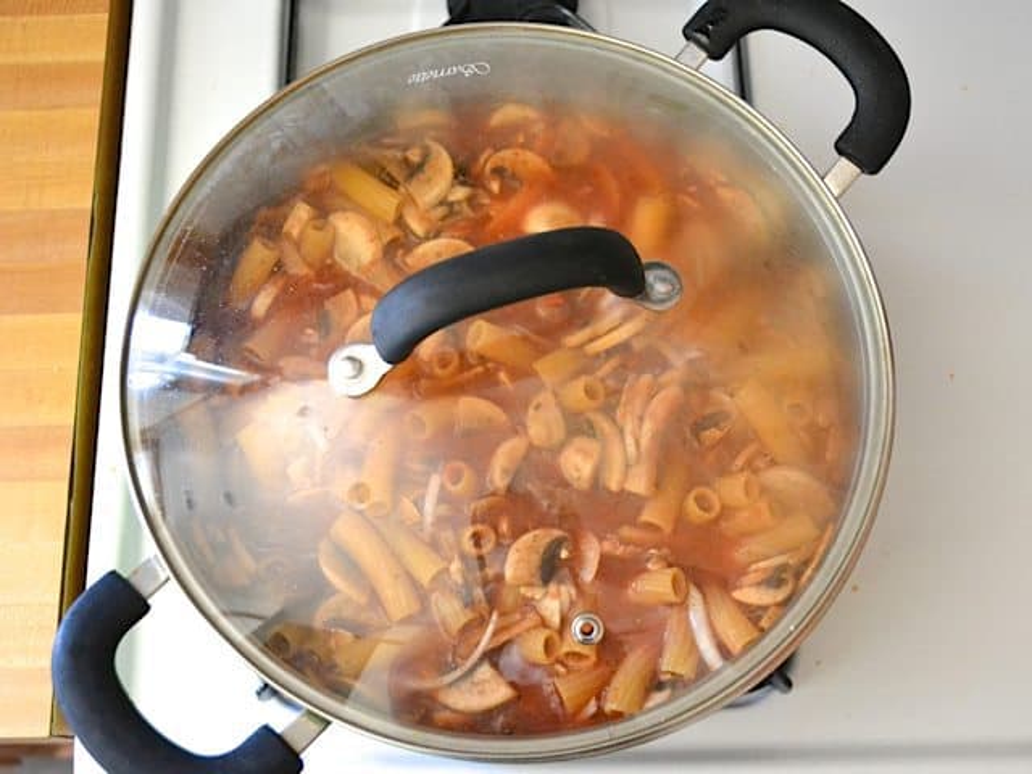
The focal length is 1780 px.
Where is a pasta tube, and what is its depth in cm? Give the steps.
Position in the image: (378, 565)
Opposite edges: (342, 515), (411, 615)
Apparent span = √((411 - 342)² + (615 - 515)²) = 121 px
Physical span ≈ 4.8 cm
Distance = focal length · physical span / apparent span = 1780 · 4.8 / 121 = 70.6 cm
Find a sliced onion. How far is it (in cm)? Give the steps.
Position in the image: (463, 665)
Opposite edges: (413, 689), (497, 624)
Apparent span = √((497 - 413)² + (689 - 624)²) = 106 px
Physical span ≈ 4.2 cm
Distance = focal length · physical span / apparent span = 1780 · 4.2 / 106 = 70.5 cm
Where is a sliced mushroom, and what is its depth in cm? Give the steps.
Position in the image: (476, 690)
Opposite edges: (436, 699), (515, 689)
Apparent span = √((515 - 436)² + (699 - 689)²) = 80 px
Physical span ≈ 3.2 cm
Distance = focal length · physical span / apparent span = 1780 · 3.2 / 80 = 71.2 cm
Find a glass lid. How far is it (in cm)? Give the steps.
Position in the image: (499, 420)
Opposite edges: (124, 381), (866, 400)
Apparent span = √((866 - 124)² + (400 - 381)²) = 742 px
Physical span ≈ 30.0 cm
Distance = focal length · physical span / apparent span = 1780 · 30.0 / 742 = 72.0 cm
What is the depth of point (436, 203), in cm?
74.2
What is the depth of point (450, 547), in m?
0.702
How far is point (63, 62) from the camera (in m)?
0.884
